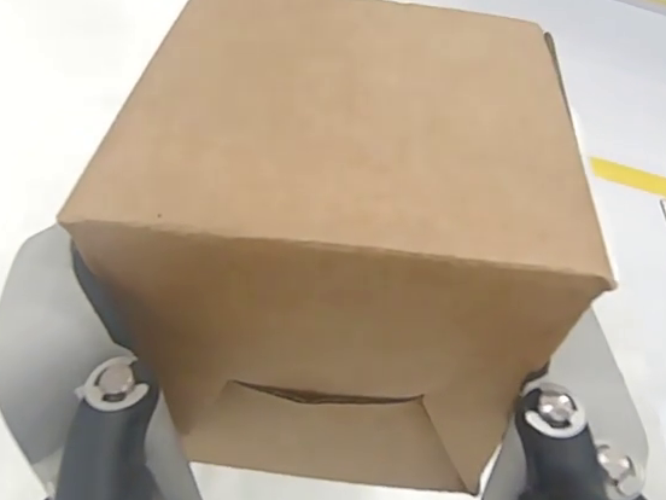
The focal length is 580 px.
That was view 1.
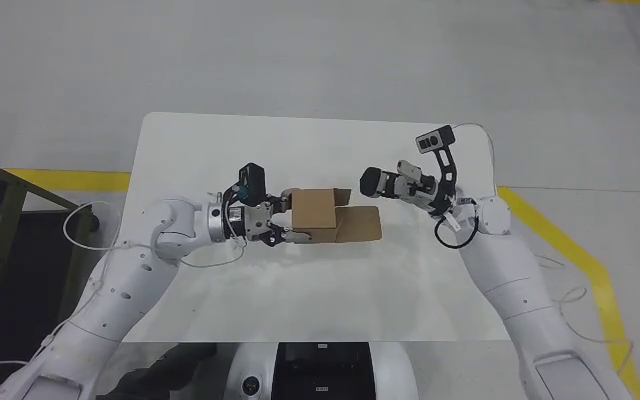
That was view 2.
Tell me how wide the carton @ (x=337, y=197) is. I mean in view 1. The real width of the carton @ (x=337, y=197) is roughly 8.1cm.
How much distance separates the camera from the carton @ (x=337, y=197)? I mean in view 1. The carton @ (x=337, y=197) sits 8.7cm from the camera.
